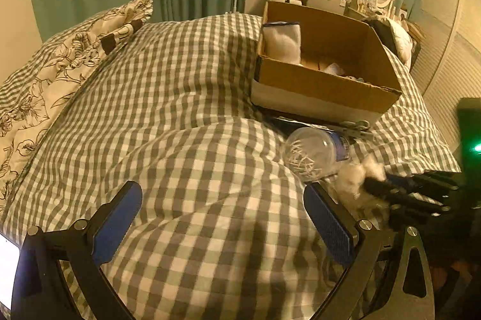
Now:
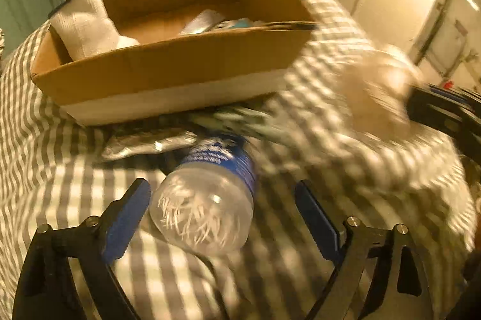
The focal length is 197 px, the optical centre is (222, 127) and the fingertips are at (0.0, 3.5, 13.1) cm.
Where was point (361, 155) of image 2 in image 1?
[407, 168]
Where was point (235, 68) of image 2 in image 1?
[361, 104]
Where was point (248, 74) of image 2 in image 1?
[364, 110]
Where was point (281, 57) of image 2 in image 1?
[381, 107]
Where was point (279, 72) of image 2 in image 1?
[377, 114]
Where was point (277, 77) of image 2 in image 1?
[374, 117]
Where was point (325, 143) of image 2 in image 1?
[391, 159]
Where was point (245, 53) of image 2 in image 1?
[369, 98]
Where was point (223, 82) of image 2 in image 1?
[351, 109]
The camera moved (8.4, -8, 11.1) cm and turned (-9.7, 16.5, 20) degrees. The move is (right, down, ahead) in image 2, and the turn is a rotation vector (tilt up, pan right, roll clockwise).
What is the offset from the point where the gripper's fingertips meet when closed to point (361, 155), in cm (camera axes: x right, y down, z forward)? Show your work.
Same point in image 1: (407, 168)
Lens distortion: too large to triangulate
Depth by eye ≈ 12.3 cm
Right of the camera ≈ 10.7 cm
Down from the camera ≈ 2.1 cm
From the fingertips = (right, down, depth) - fingertips = (10.7, 2.1, 12.3) - (0.0, 3.5, 13.1) = (10.7, -1.4, -0.8) cm
Between the fingers? no
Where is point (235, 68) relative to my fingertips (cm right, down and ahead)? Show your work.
Same point in image 1: (361, 104)
Lens distortion: too large to triangulate
Depth by eye ≈ 13.3 cm
Right of the camera = (x - centre x) × depth / focal length = (235 - 222) × 13.3 / 197 = 0.9 cm
Down from the camera = (y - centre y) × depth / focal length = (68 - 127) × 13.3 / 197 = -4.0 cm
From the fingertips = (right, down, depth) - fingertips = (0.9, -4.0, 13.3) - (0.0, 3.5, 13.1) = (0.9, -7.5, 0.2) cm
Between the fingers? no
